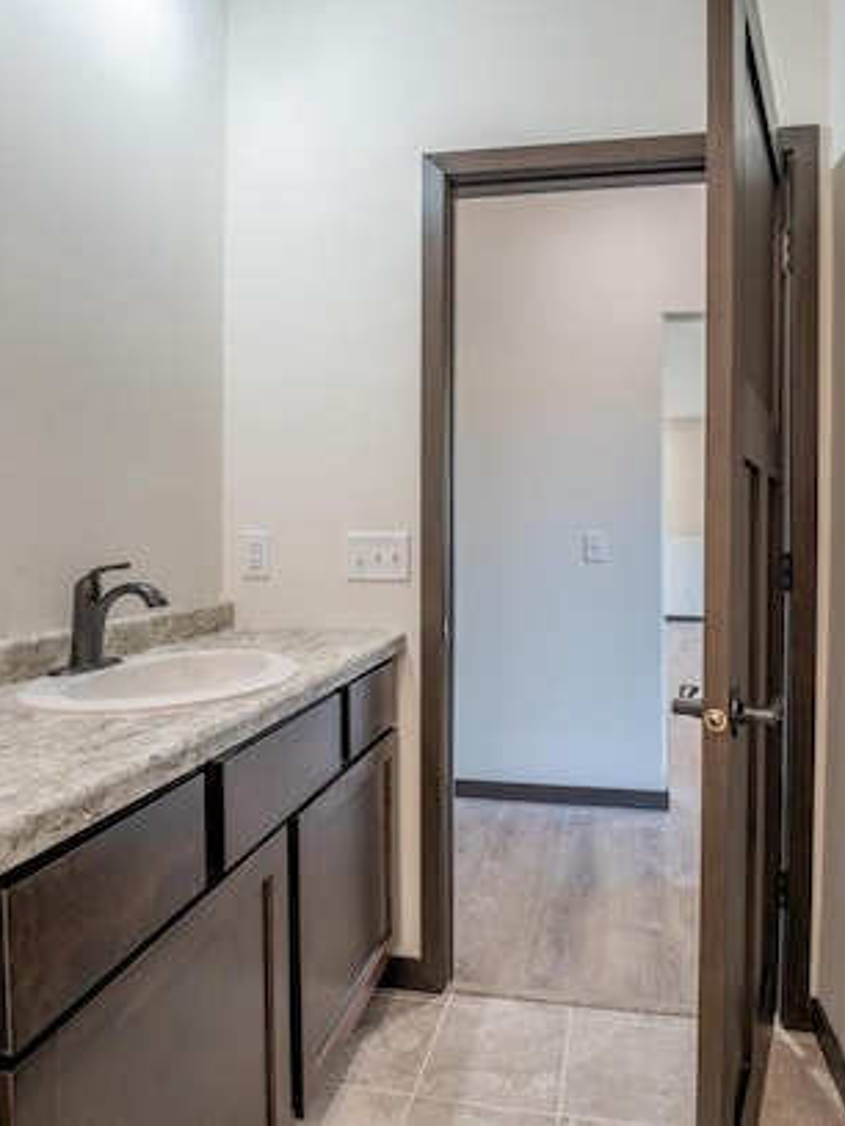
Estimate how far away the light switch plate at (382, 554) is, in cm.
191.8
